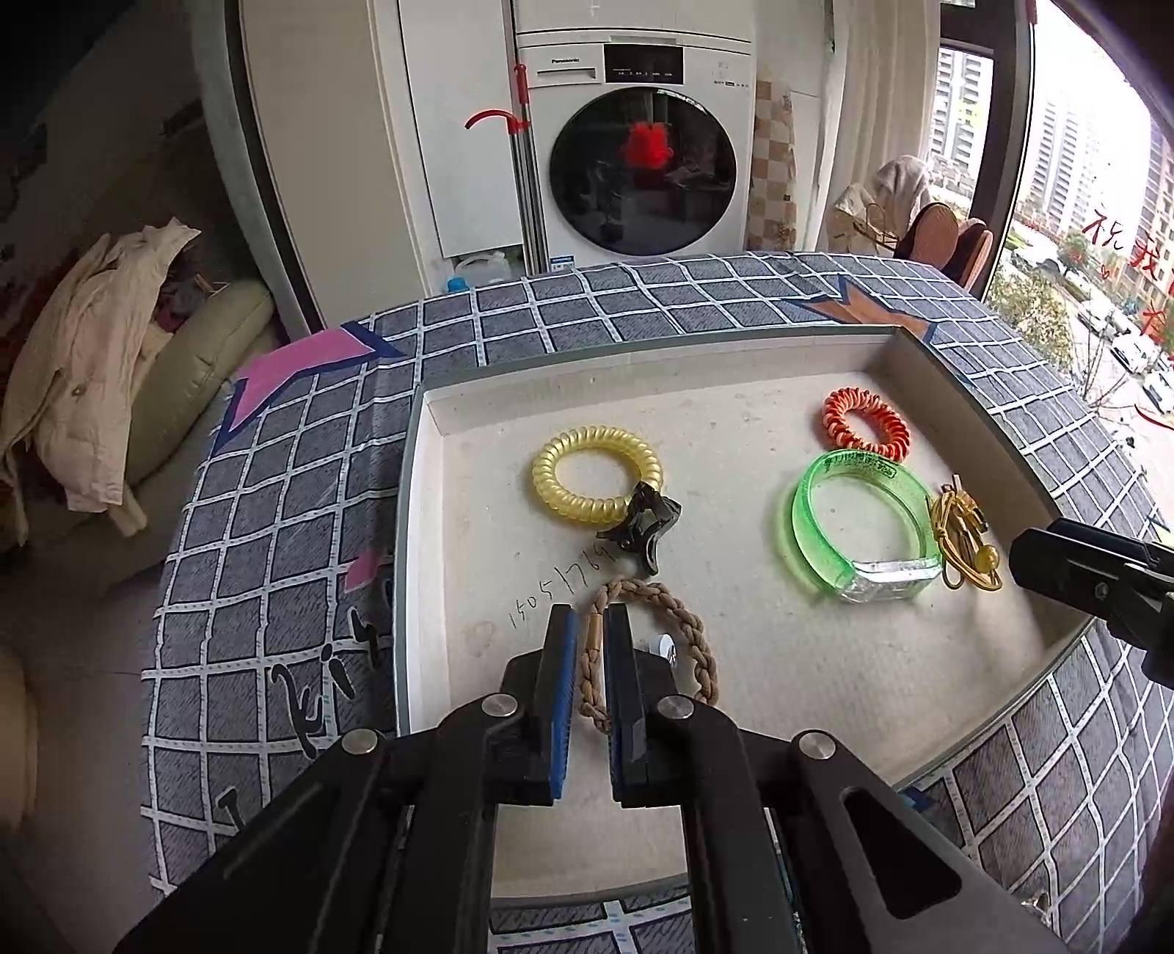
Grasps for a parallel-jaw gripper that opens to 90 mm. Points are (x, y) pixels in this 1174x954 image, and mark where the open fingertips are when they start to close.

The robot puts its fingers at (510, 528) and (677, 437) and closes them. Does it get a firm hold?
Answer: Yes

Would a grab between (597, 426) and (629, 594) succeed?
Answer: No

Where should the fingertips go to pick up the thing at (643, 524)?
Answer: [[541, 534], [663, 440]]

